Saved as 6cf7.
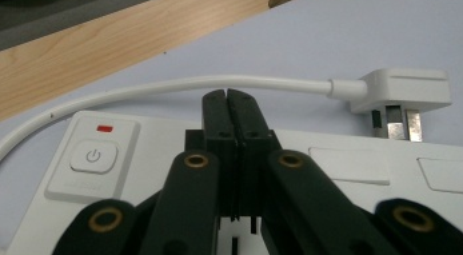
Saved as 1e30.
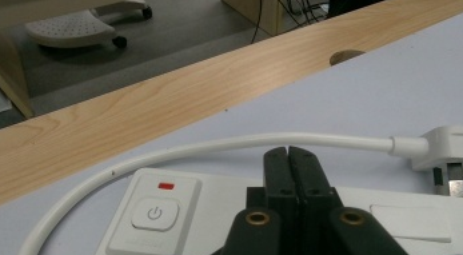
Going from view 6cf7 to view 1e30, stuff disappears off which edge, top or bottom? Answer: bottom
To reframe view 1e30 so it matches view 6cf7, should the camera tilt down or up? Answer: down
